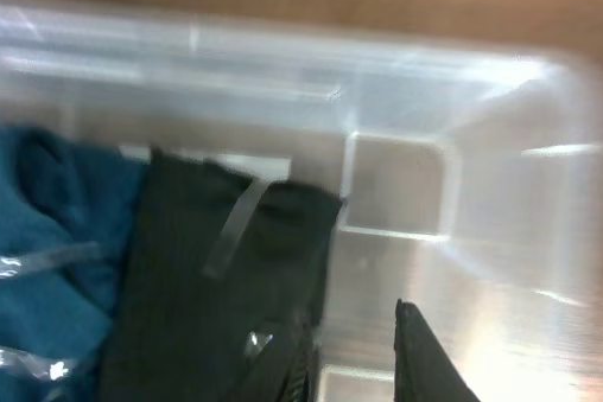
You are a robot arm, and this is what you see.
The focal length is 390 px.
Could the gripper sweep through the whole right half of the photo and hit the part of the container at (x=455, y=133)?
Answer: yes
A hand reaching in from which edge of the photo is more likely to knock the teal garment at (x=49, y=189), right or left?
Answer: left
